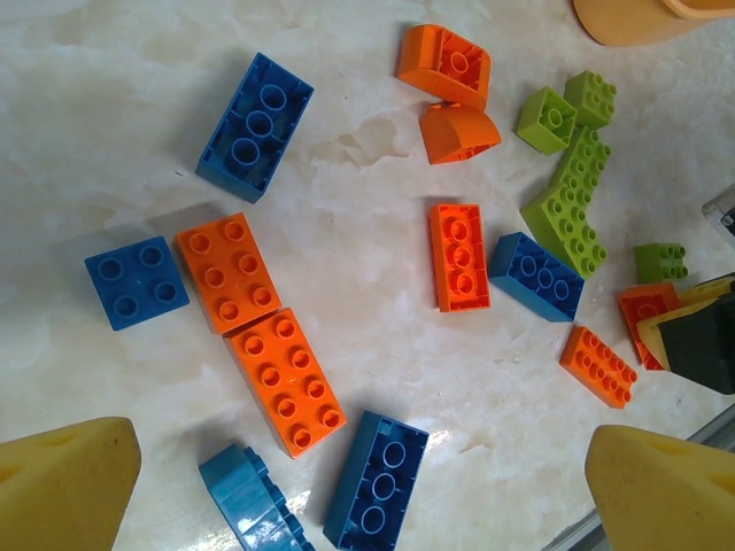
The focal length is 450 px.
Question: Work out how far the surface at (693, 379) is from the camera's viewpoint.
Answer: Maybe 30.0 centimeters.

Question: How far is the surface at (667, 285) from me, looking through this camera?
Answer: Around 33.4 centimeters.

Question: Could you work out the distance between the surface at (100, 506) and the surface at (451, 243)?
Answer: ~22.6 centimeters

